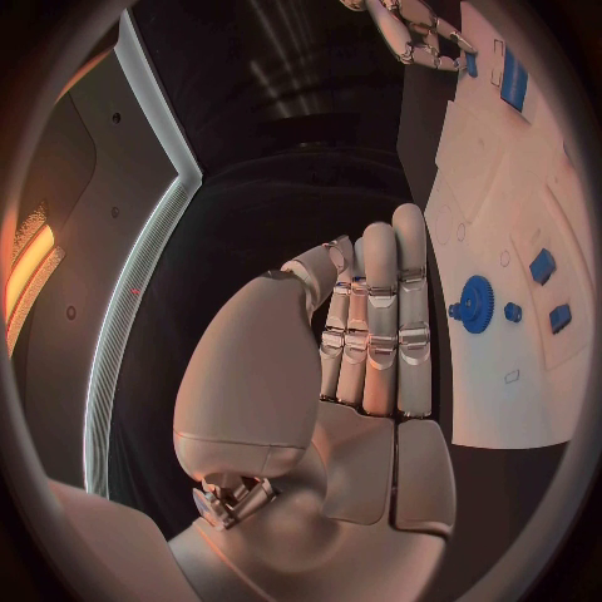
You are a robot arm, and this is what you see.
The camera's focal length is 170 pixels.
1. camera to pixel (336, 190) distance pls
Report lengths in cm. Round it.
Around 73 cm.
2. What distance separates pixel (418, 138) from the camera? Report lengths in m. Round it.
Around 0.33 m.
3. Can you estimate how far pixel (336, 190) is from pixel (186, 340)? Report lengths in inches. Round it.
Around 35 in.
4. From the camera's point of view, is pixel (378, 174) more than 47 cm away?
Yes.
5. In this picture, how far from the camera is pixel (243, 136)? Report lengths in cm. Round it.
Around 115 cm.
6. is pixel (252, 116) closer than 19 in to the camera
No.
